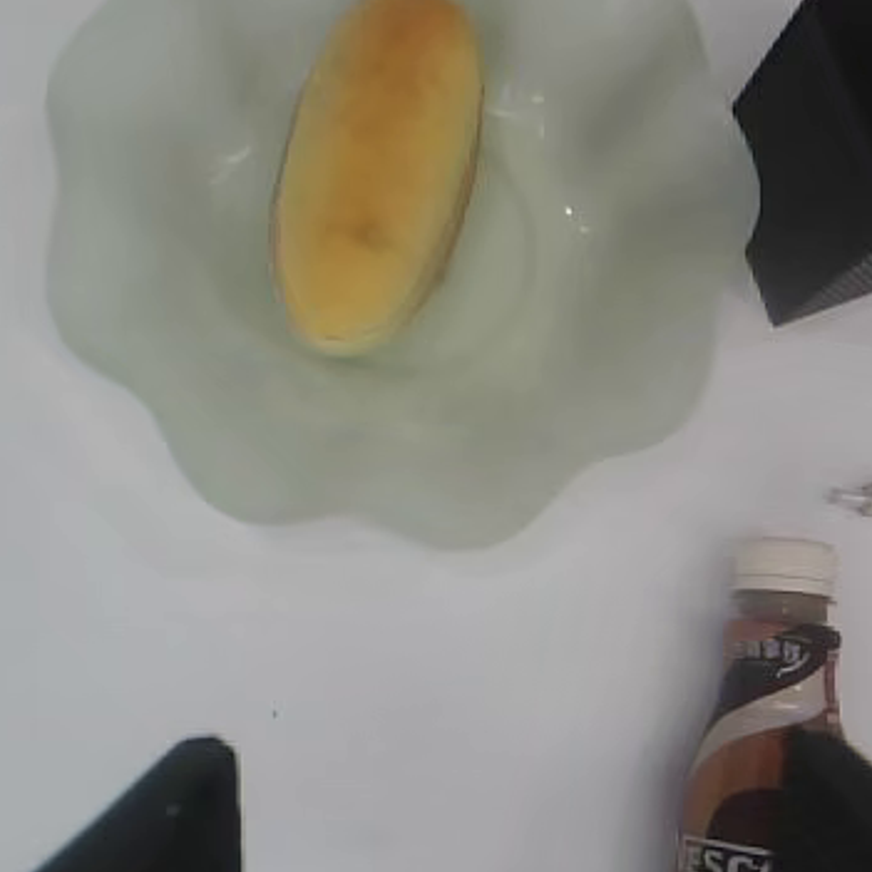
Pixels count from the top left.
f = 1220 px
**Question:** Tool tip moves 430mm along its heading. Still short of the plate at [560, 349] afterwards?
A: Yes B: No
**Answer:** B

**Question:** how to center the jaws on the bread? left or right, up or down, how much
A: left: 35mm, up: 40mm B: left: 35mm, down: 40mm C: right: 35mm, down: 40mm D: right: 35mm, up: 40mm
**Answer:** A

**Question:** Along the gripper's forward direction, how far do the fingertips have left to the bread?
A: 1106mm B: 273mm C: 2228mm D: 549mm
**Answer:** B

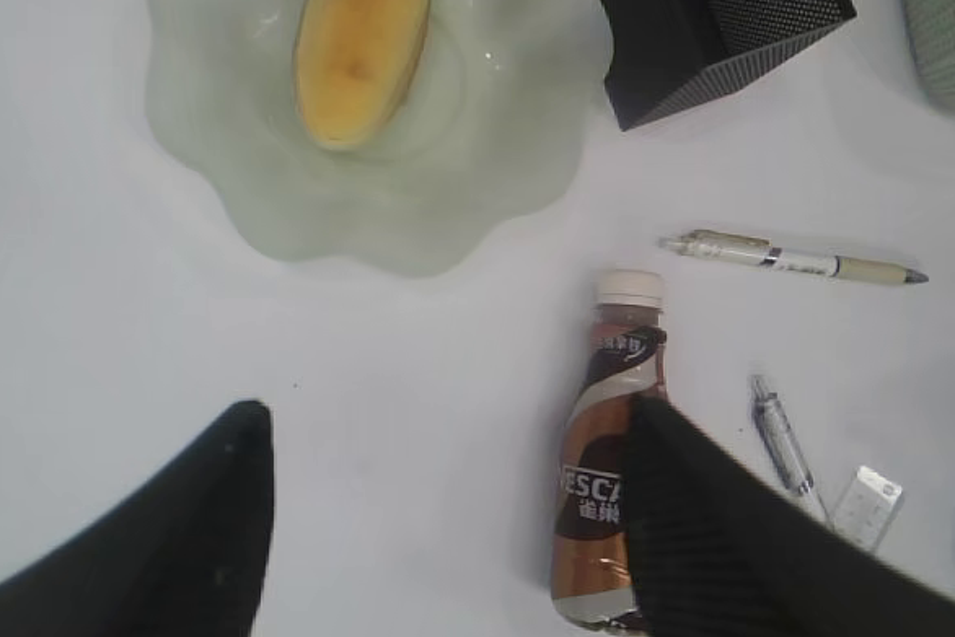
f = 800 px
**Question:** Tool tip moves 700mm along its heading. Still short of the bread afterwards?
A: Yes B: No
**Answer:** B

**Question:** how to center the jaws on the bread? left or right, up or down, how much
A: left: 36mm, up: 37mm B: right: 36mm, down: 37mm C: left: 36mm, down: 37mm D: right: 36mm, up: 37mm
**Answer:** A

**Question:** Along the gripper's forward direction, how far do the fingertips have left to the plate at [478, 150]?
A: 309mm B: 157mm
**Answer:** A

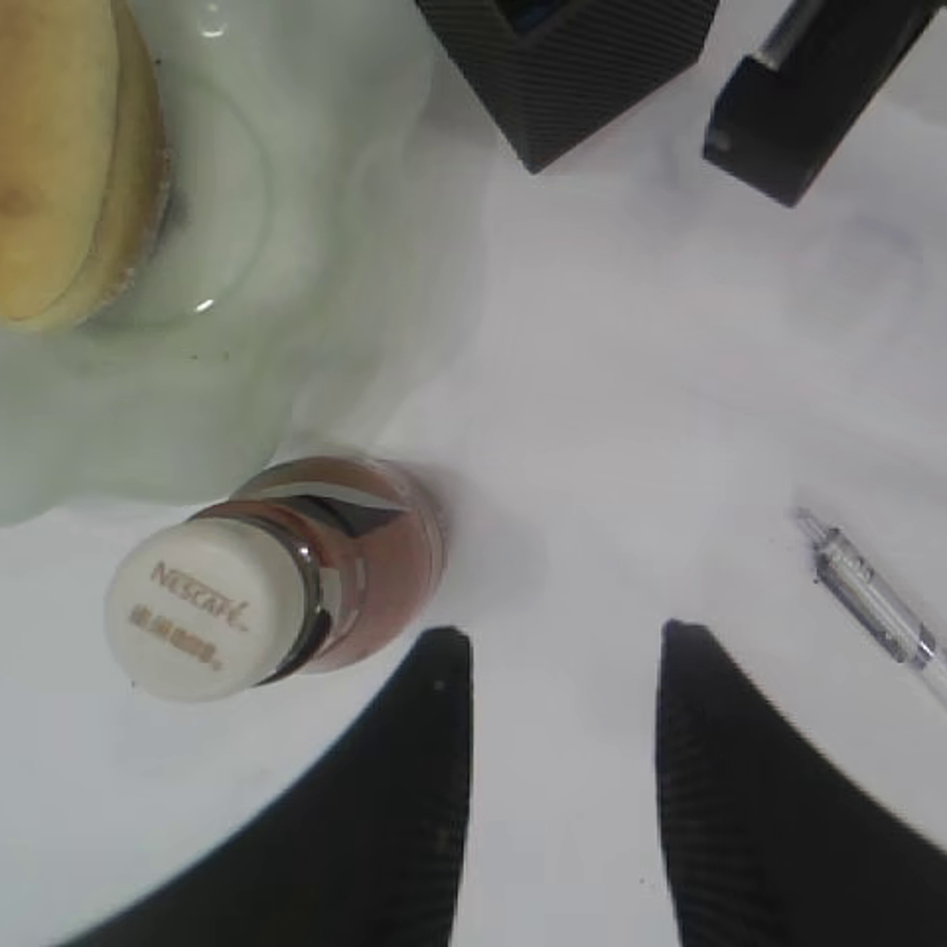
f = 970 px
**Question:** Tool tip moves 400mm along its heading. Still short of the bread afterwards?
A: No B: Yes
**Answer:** A

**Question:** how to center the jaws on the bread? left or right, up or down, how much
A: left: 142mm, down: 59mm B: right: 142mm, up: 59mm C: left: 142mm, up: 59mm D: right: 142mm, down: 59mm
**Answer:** C

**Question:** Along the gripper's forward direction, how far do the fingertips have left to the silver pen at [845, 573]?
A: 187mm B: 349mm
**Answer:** A

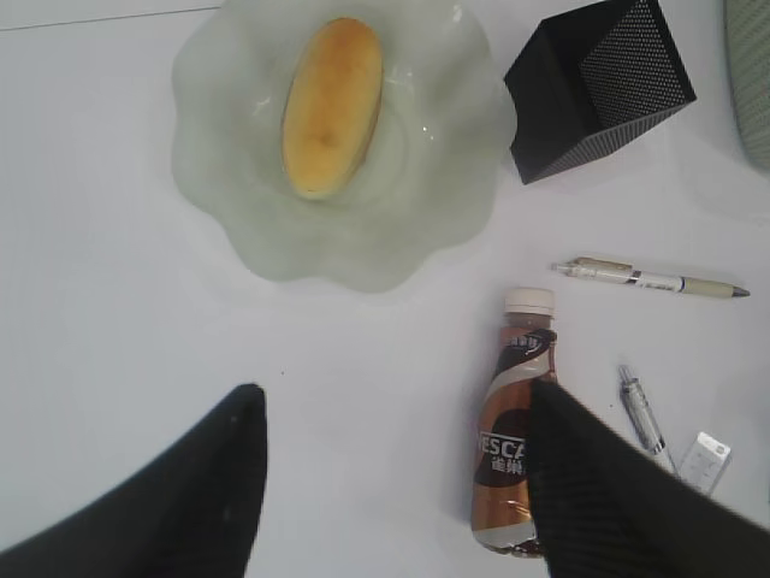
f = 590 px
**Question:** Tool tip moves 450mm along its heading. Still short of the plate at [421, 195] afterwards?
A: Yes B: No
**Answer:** B

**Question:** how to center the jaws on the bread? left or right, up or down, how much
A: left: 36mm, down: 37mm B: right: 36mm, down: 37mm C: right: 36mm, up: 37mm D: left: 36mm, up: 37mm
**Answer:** D

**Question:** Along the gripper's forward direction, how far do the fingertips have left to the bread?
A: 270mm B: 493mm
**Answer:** A

